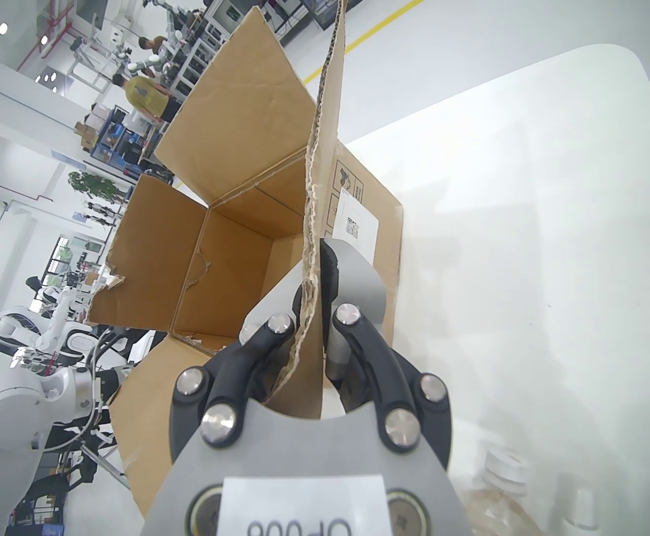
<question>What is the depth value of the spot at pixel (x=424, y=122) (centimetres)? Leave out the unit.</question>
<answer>36.2</answer>
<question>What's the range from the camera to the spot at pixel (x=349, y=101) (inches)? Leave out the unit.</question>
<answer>62.9</answer>
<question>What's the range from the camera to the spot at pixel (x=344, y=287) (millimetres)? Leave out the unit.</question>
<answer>101</answer>
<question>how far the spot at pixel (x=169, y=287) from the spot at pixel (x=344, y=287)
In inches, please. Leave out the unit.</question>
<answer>14.0</answer>
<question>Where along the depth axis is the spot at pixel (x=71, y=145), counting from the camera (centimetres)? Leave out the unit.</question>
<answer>427.0</answer>
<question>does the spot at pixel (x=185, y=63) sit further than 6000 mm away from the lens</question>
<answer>nope</answer>
